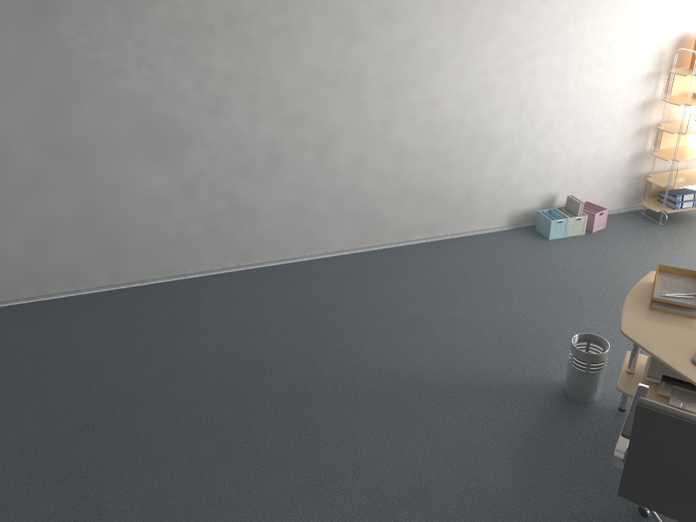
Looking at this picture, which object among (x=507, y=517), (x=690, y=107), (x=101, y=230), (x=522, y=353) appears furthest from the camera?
(x=690, y=107)

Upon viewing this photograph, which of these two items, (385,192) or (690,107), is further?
(690,107)

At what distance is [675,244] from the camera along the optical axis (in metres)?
5.35

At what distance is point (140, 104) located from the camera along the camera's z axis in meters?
4.46

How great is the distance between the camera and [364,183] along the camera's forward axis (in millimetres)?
5193

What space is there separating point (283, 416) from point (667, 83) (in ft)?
15.0

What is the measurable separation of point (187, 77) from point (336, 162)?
4.44ft

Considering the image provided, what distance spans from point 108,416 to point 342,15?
325 cm

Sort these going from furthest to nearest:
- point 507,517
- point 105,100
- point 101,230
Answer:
point 101,230 > point 105,100 > point 507,517

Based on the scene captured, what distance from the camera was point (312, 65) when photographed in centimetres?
464

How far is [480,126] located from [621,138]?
1465 mm

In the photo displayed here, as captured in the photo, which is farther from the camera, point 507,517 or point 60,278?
point 60,278

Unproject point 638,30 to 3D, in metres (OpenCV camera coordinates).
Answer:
(2.50, -1.98, 5.18)

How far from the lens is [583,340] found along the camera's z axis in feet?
11.9

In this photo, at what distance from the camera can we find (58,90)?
4.28 meters

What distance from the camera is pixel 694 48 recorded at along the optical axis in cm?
523

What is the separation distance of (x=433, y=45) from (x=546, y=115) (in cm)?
128

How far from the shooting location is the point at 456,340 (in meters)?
4.21

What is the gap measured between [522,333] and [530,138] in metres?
2.01

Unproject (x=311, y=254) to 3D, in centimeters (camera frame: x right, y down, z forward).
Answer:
(-32, -6, 538)

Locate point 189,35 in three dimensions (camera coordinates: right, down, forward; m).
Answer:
(-1.14, -1.62, 4.33)

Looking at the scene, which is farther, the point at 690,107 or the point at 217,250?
the point at 690,107

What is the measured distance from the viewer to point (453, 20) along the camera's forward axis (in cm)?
475
